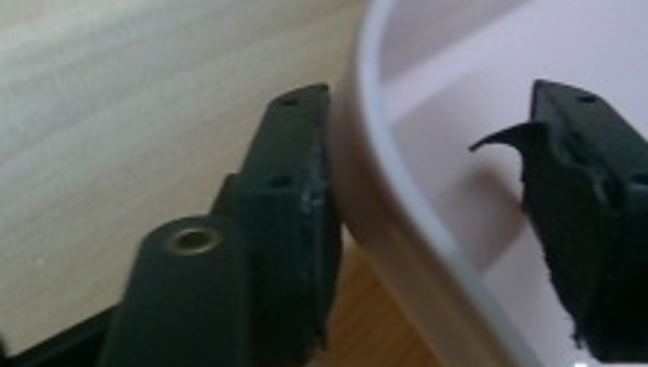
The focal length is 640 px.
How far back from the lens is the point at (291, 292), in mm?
81 millimeters

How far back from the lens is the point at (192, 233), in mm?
77 millimeters

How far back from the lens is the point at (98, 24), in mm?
180 millimeters

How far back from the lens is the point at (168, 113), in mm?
182 millimeters

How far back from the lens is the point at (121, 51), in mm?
181 millimeters

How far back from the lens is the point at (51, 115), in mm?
169 millimeters

